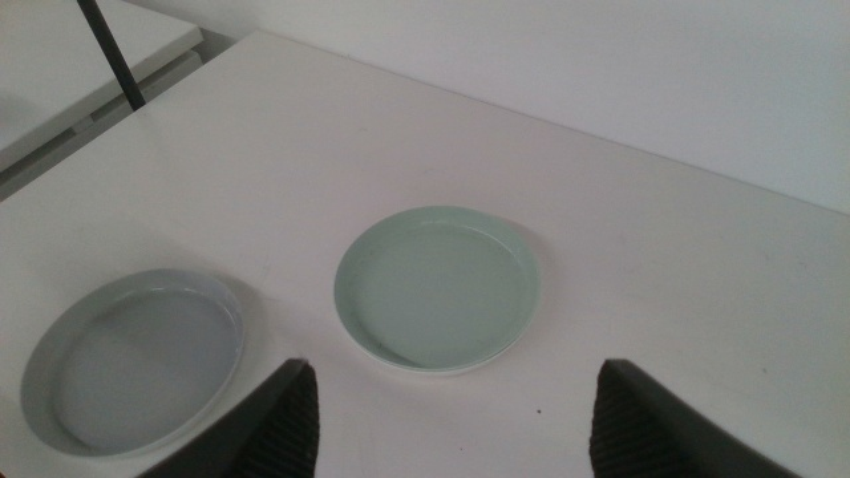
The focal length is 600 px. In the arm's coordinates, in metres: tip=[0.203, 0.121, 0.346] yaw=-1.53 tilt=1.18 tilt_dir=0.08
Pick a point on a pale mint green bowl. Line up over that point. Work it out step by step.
Pale mint green bowl: pixel (436, 287)
Going straight down, the gripper lands: below the picture
Gap right in the picture ~ -0.024 m
Gap up in the picture ~ 0.310 m
Picture right, in the arm's axes = (cos(yaw), sin(yaw)) = (cos(-1.53), sin(-1.53)) = (0.041, -0.999)
Picture up, in the arm's axes = (-sin(yaw), cos(yaw)) = (0.999, 0.041)
Move = gap right * picture right + gap up * picture up = -0.024 * (0.041, -0.999) + 0.310 * (0.999, 0.041) = (0.309, 0.037) m
Target = tip + move = (0.203, 0.121) + (0.309, 0.037) = (0.512, 0.158) m
Length of the move = sqrt(0.309**2 + 0.037**2) = 0.311 m
Lined up already (within 0.02 m)? 0.311 >= 0.02, so no
